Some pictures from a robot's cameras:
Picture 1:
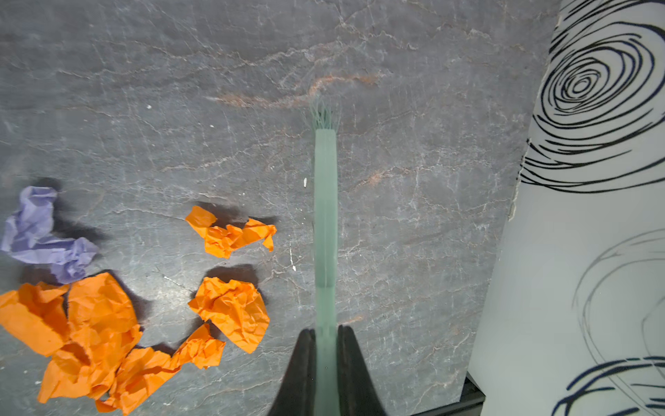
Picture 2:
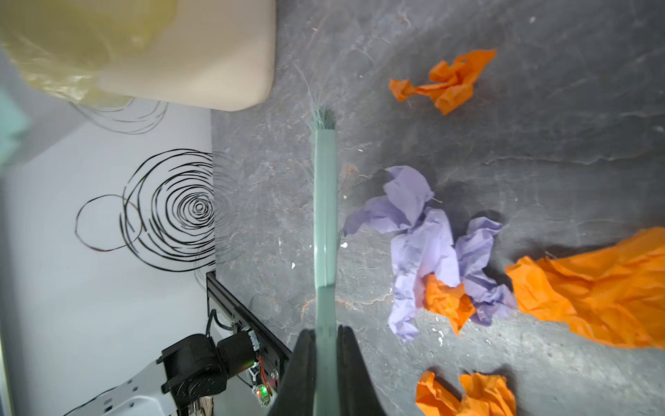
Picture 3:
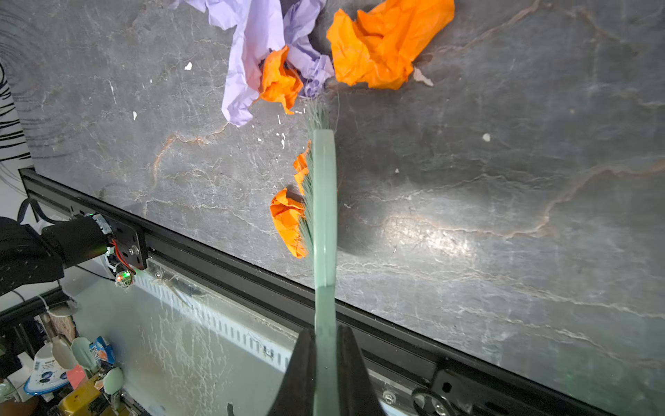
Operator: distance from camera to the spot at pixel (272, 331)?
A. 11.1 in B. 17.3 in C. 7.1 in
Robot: A
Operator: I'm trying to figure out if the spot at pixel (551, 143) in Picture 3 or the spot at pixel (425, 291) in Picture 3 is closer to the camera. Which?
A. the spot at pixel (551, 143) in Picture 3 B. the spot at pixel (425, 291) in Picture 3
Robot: A
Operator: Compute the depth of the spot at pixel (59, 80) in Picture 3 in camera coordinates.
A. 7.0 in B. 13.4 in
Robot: B
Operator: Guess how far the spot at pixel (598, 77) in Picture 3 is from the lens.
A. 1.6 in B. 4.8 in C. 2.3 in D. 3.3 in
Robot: B
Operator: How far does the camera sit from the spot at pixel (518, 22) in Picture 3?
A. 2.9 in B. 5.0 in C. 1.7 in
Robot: B
